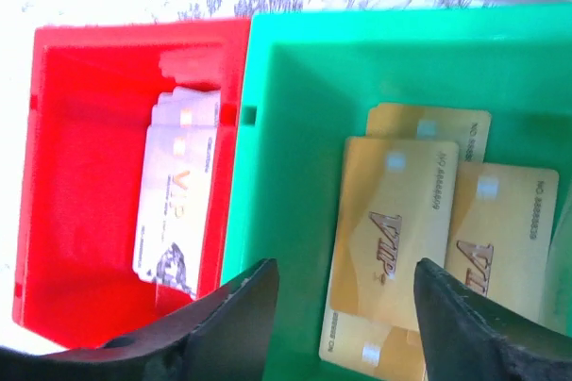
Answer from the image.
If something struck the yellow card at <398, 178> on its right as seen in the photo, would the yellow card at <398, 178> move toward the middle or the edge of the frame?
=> the middle
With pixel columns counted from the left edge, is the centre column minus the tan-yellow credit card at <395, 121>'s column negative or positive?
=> negative
